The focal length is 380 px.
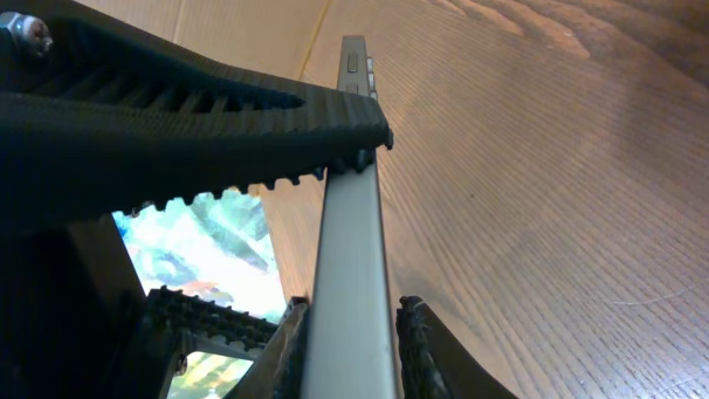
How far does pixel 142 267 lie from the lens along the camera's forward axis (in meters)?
0.853

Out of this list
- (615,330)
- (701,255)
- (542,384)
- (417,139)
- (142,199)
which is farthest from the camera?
(417,139)

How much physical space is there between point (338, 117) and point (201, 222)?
0.848m

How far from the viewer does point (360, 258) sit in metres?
0.074

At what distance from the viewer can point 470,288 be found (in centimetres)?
27.7

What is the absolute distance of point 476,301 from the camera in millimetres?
270

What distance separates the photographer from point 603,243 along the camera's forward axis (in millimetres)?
206

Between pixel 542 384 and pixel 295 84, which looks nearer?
pixel 295 84

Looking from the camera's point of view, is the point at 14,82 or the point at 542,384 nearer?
the point at 14,82

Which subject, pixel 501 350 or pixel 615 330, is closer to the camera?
pixel 615 330

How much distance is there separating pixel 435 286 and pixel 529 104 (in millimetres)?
152

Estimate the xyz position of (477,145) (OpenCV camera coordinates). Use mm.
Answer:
(95, -42, 295)

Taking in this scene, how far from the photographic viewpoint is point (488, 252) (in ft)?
0.884

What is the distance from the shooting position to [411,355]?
0.228ft

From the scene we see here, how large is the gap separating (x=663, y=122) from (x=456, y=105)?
0.154 metres

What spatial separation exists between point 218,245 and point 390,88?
63.6 centimetres

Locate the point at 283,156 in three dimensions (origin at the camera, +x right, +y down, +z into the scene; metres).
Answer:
(-0.011, -0.007, 0.059)

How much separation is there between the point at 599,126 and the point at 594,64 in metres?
0.040

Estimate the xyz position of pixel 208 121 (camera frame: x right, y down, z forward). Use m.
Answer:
(-0.022, -0.012, 0.055)

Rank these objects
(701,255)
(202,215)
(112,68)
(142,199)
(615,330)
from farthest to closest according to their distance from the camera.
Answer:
(202,215)
(615,330)
(701,255)
(112,68)
(142,199)

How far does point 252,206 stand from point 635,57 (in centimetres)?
76.3

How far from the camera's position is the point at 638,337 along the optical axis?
7.28 inches

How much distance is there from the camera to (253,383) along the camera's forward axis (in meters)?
0.062
